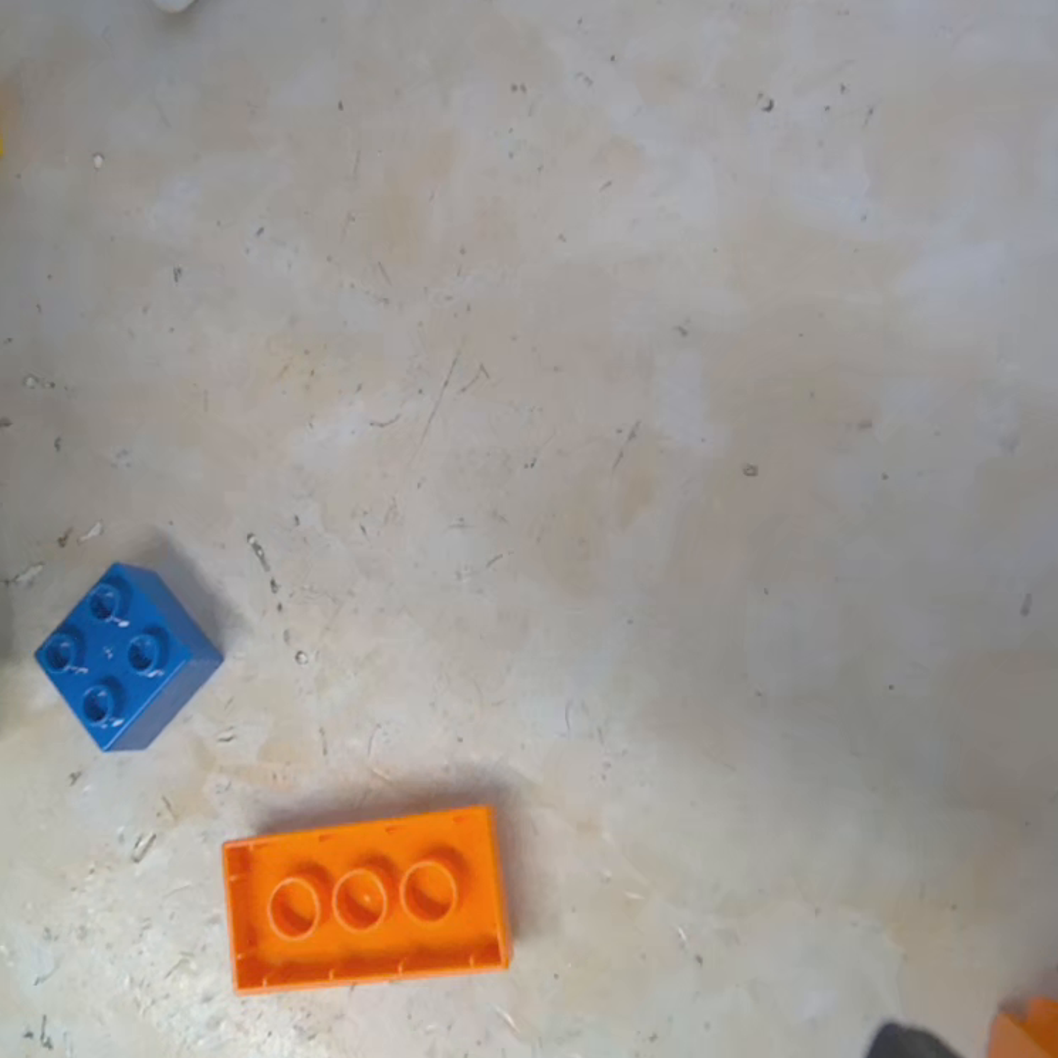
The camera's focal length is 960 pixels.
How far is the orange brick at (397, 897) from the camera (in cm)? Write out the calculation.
Real span ≈ 6.4 cm
Opposite edges: (229, 918), (504, 885)
Span in pixels = √((504 - 229)² + (918 - 885)²) = 277 px
Distance from the camera = focal length × real span / span in pixels = 960 × 6.4 / 277 = 22.2 cm
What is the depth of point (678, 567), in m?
0.216
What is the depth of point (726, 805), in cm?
20.6
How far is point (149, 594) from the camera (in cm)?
23.3
